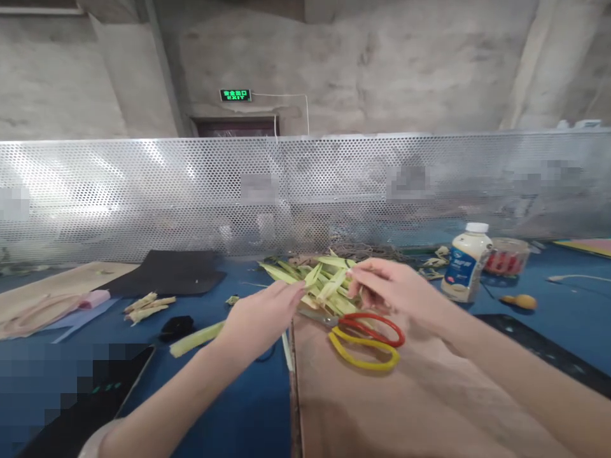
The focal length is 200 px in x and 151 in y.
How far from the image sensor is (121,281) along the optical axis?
1.686 feet

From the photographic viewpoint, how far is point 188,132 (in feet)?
6.95

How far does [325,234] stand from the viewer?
0.73 m

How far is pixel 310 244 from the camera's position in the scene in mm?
724

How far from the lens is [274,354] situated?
0.30 meters

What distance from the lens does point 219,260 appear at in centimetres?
63.8

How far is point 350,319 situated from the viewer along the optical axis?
37.1cm

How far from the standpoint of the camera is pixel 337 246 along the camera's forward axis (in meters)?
0.66

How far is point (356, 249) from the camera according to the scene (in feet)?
2.07
